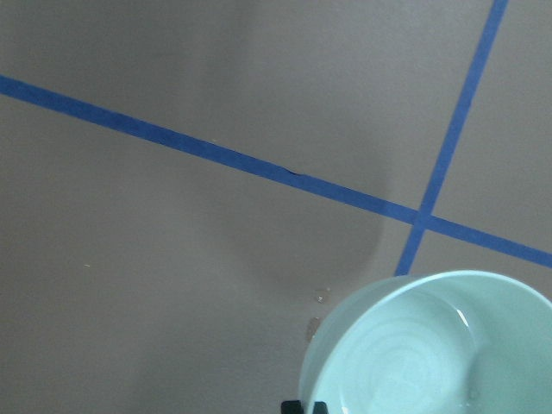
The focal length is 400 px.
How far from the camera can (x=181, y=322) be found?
0.254 m

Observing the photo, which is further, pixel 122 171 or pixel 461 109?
pixel 461 109

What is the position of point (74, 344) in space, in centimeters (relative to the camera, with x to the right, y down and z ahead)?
(-12.4, 8.4, 24.6)

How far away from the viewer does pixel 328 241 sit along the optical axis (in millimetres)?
259

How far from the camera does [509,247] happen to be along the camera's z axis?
279 mm

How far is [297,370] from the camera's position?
0.271 m

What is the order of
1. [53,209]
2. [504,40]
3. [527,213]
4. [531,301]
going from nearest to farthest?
[531,301]
[53,209]
[504,40]
[527,213]

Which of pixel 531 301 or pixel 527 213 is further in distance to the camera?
pixel 527 213

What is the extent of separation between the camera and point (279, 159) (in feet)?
0.809

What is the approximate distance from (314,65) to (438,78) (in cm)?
8.1

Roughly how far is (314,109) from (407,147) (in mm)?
66

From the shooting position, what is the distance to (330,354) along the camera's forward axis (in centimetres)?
16.8

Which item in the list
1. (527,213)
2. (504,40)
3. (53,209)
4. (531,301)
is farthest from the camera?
(527,213)

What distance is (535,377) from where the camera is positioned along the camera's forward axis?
194 millimetres

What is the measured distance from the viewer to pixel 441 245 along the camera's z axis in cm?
27.0

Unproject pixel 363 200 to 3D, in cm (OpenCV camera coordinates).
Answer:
(5.6, -0.5, 25.8)

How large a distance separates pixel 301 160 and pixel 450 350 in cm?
13.7

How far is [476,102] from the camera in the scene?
25.9 centimetres

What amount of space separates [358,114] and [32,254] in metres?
0.213

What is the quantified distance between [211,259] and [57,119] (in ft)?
0.391

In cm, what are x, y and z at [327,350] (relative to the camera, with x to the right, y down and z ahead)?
(2.2, 6.1, 17.3)

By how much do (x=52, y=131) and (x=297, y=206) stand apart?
14.9cm
